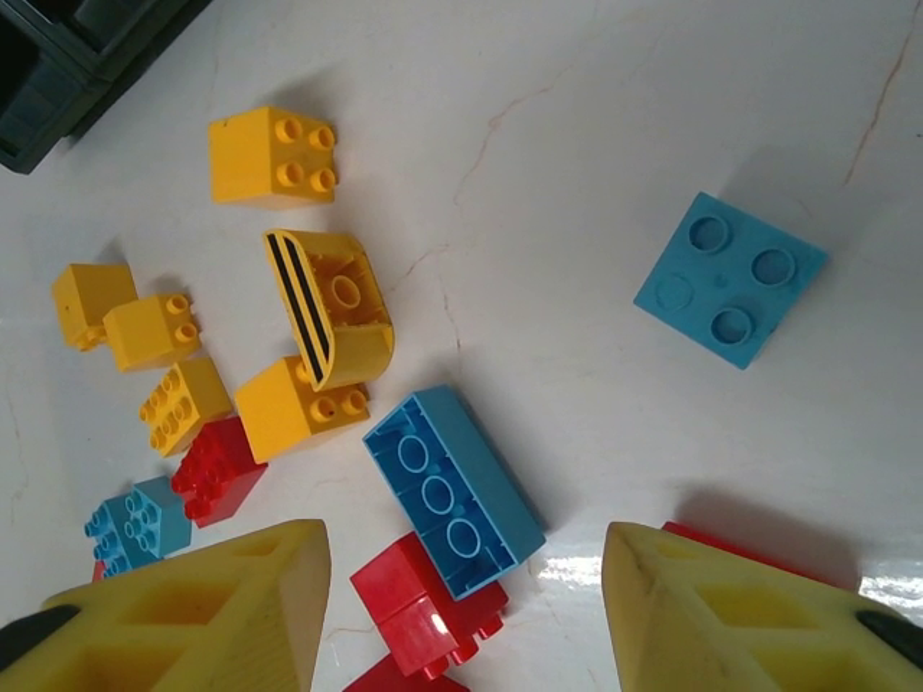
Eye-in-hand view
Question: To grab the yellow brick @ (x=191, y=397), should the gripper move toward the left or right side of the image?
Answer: left

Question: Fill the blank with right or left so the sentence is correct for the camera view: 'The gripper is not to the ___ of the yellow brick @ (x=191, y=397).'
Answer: left

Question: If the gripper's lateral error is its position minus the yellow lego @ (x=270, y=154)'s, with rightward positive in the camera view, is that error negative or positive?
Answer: positive

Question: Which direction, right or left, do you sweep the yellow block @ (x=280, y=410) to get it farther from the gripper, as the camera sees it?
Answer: left

